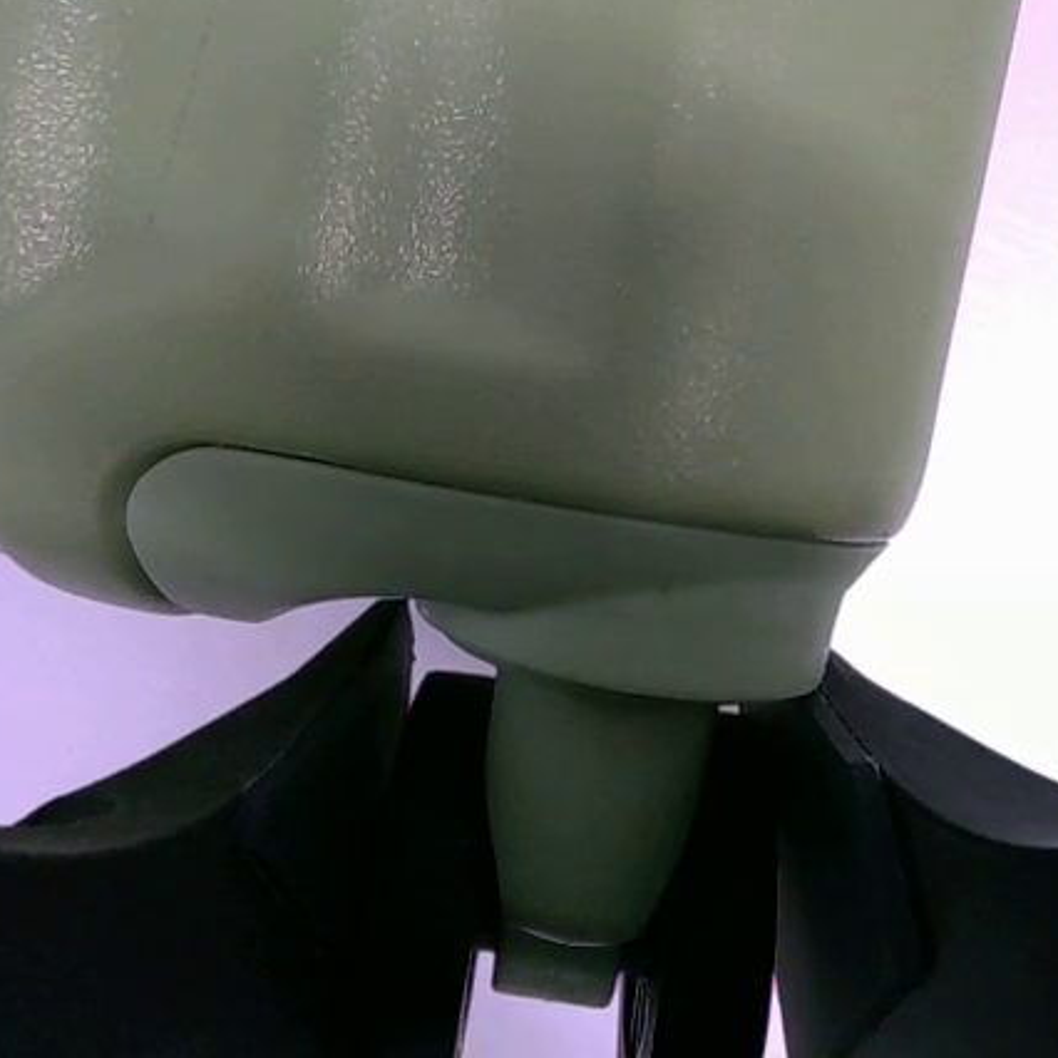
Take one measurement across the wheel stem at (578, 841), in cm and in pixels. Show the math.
Actual size ≈ 2.1 cm
Edges: (490, 826), (676, 859)
Size in the image = √((676 - 490)² + (859 - 826)²) = 189 px
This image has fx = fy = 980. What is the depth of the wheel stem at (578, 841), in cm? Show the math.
Distance = focal length × actual size / size in the image = 980 × 2.1 / 189 = 10.9 cm
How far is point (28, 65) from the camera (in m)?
0.090
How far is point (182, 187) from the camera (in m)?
0.088
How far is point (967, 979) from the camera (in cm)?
6.1
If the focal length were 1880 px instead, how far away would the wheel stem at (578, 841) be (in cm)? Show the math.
Distance = focal length × actual size / size in the image = 1880 × 2.1 / 189 = 20.9 cm
